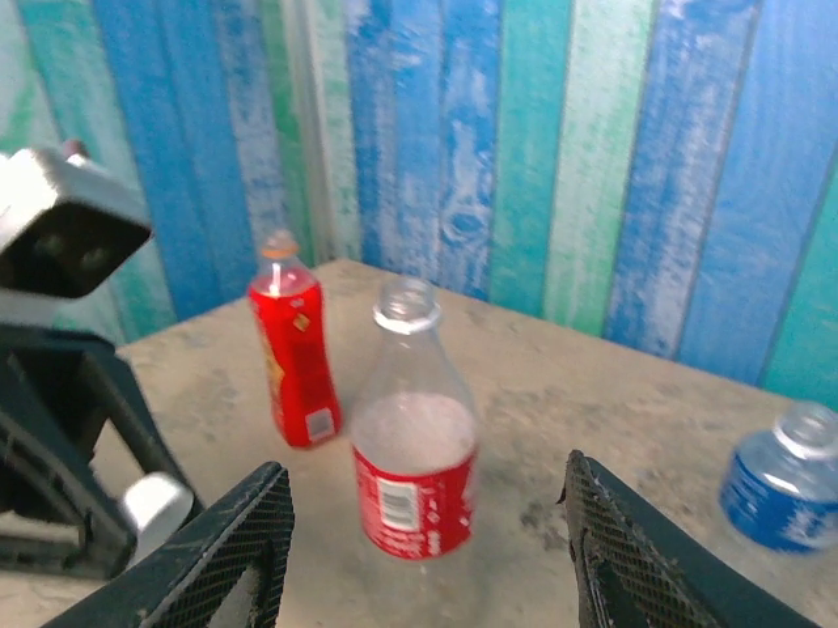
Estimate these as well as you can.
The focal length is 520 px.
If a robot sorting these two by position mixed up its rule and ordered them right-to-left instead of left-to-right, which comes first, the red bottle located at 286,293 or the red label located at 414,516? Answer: the red label
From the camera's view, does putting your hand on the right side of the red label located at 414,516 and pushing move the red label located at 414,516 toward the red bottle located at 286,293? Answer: yes
